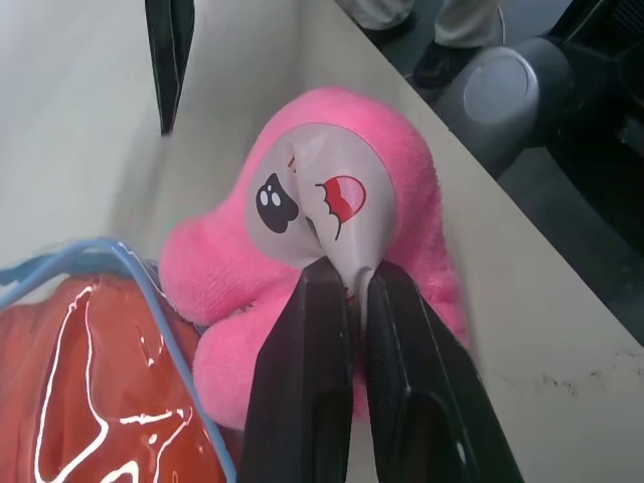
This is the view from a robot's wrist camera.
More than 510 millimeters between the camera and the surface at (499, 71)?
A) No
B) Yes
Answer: A
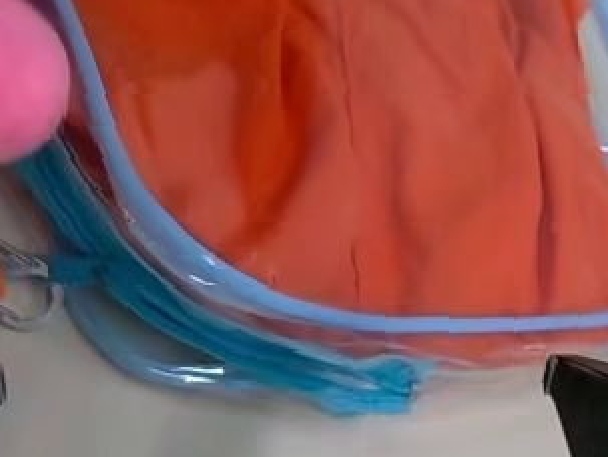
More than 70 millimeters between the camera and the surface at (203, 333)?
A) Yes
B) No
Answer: A
